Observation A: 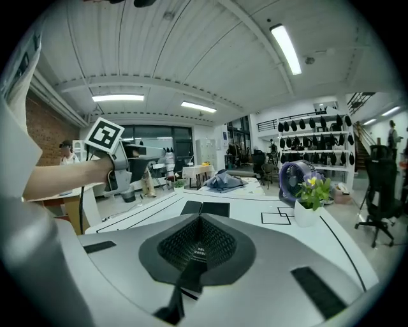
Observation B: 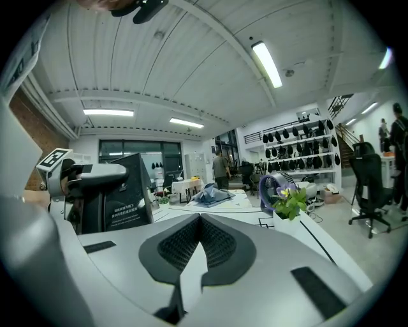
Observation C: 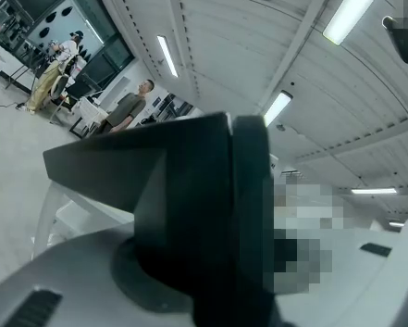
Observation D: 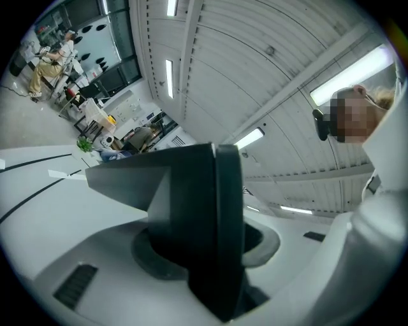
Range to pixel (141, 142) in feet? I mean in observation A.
around 10.6 feet
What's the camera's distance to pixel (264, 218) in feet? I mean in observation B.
around 1.0 feet
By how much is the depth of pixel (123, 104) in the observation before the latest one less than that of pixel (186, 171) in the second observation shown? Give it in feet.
8.0 feet
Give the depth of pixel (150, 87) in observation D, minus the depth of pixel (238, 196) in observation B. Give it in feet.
6.1 feet
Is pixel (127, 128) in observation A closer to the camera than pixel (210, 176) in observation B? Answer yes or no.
yes
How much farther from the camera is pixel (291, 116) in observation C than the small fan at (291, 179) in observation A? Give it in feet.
6.5 feet
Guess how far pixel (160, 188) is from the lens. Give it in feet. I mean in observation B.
around 10.1 feet
